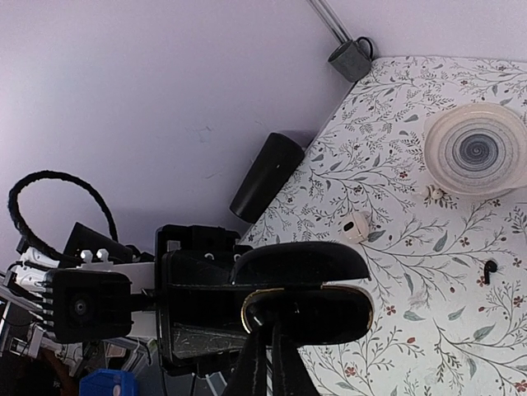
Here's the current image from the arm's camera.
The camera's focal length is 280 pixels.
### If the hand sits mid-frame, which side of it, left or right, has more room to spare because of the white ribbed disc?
left

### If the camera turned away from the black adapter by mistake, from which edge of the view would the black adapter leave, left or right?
right

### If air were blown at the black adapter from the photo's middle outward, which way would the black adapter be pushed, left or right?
right

